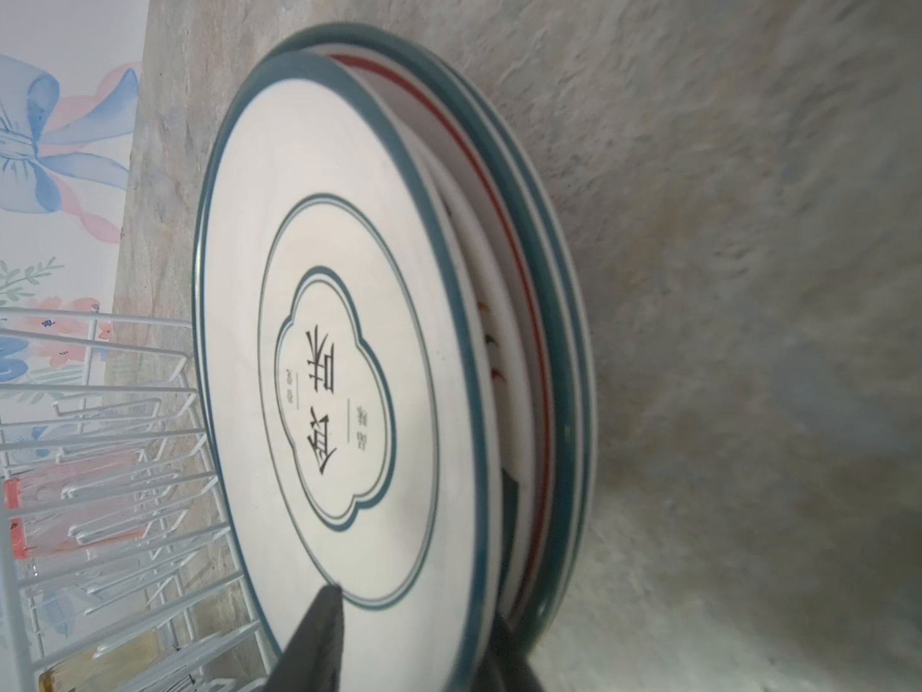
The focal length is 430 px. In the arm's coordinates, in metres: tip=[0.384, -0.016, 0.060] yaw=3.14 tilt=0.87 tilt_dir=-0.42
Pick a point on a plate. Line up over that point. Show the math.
Plate: at (342, 359)
Spot straight below the gripper: (415, 598)
Gap right in the image ≈ -0.041 m
Gap up in the image ≈ 0.047 m
Image right, in the arm's axes = (cos(yaw), sin(yaw)) = (cos(3.14), sin(3.14)) = (-1.000, 0.002)
Image up, in the arm's axes = (-sin(yaw), cos(yaw)) = (-0.002, -1.000)
Move = gap right * image right + gap up * image up = -0.041 * (-1.000, 0.002) + 0.047 * (-0.002, -1.000) = (0.041, -0.047) m
Target = tip + move = (0.384, -0.016) + (0.041, -0.047) = (0.425, -0.063) m
Length of the move = sqrt(0.041^2 + (-0.047)^2) = 0.062 m
Lined up to begin with (within 0.02 m)? 0.062 >= 0.02, so no
